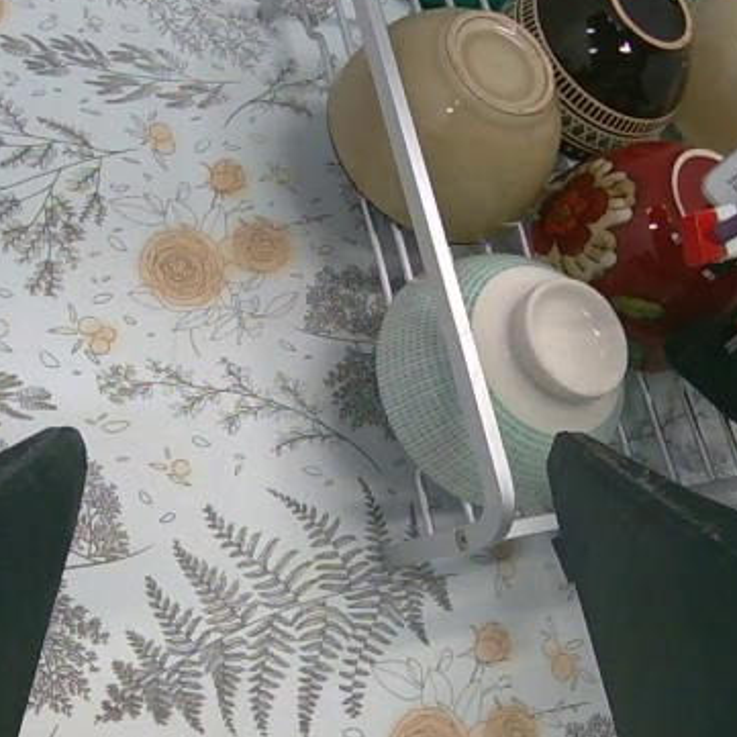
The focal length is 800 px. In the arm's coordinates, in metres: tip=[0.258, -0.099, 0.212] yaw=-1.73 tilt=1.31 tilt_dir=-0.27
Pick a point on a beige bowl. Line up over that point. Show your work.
Beige bowl: pixel (476, 78)
Where the gripper would land: (129, 580)
Gap right in the image ≈ 0.100 m
Gap up in the image ≈ 0.192 m
Image right, in the arm's axes = (cos(yaw), sin(yaw)) = (cos(-1.73), sin(-1.73)) = (-0.159, -0.987)
Image up, in the arm's axes = (-sin(yaw), cos(yaw)) = (0.987, -0.159)
Move = gap right × image right + gap up × image up = 0.100 × (-0.159, -0.987) + 0.192 × (0.987, -0.159) = (0.174, -0.129) m
Goal = tip + move = (0.258, -0.099) + (0.174, -0.129) = (0.432, -0.228) m
Distance to move = √(0.174² + (-0.129)²) = 0.217 m
Lined up already (within 0.02 m)? 0.217 ≥ 0.02, so no
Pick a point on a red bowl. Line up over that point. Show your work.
Red bowl: pixel (605, 227)
Where the gripper would land: (129, 580)
Gap right in the image ≈ 0.175 m
Gap up in the image ≈ 0.151 m
Image right, in the arm's axes = (cos(yaw), sin(yaw)) = (cos(-1.73), sin(-1.73)) = (-0.159, -0.987)
Image up, in the arm's axes = (-sin(yaw), cos(yaw)) = (0.987, -0.159)
Move = gap right × image right + gap up × image up = 0.175 × (-0.159, -0.987) + 0.151 × (0.987, -0.159) = (0.121, -0.197) m
Goal = tip + move = (0.258, -0.099) + (0.121, -0.197) = (0.379, -0.296) m
Distance to move = √(0.121² + (-0.197)²) = 0.231 m
Lined up already (within 0.02 m)? 0.231 ≥ 0.02, so no
